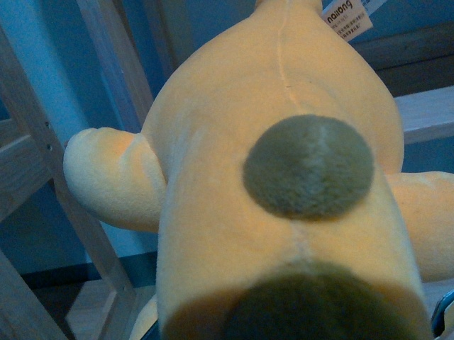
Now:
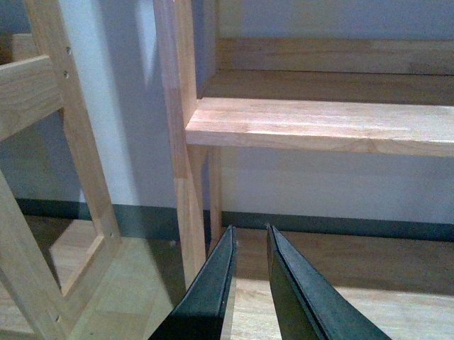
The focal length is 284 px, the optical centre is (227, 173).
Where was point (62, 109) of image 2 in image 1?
[51, 180]
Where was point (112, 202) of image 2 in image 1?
[118, 256]
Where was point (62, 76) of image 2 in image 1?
[46, 149]
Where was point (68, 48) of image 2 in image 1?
[47, 123]
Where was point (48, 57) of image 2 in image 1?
[29, 135]
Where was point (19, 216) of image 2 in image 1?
[28, 291]
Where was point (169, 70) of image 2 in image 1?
moved
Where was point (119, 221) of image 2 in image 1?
[128, 273]
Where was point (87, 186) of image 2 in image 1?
[90, 246]
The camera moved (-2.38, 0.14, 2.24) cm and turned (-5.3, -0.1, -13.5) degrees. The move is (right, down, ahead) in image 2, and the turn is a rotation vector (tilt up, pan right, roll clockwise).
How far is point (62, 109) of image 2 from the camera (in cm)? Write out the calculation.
In image 1: (51, 180)
Lens distortion: small
With the camera's turn undone = (51, 180) rotated by (5.3, 0.1, 13.5) degrees = (56, 112)
Shift in x = 56 - 62 = -6 px, too small to triangulate
Depth by eye ≈ 53.1 cm
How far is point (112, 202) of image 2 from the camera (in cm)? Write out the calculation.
In image 1: (118, 256)
Lens distortion: small
With the camera's turn undone = (118, 256) rotated by (5.3, 0.1, 13.5) degrees = (108, 201)
Shift in x = 108 - 112 = -4 px, too small to triangulate
Depth by eye ≈ 75.1 cm
